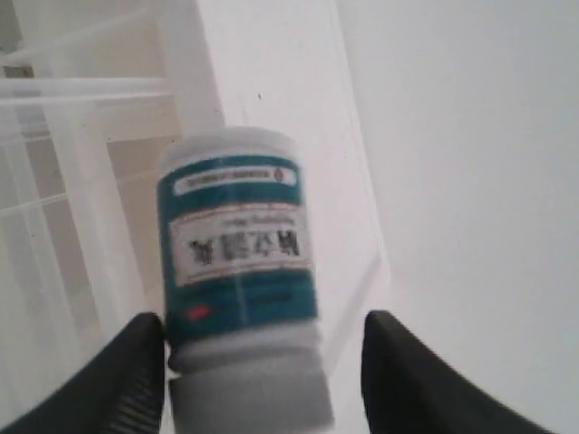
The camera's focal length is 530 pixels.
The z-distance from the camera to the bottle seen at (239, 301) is 4 inches.
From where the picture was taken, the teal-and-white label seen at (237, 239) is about 4 inches away.
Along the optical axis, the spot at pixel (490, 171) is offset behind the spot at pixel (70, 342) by 6 inches.
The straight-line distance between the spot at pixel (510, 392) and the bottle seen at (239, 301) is 15 inches.
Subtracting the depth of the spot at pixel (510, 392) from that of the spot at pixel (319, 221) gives -5 inches.
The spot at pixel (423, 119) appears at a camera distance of 16 inches.
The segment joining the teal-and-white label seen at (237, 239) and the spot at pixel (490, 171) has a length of 13 inches.
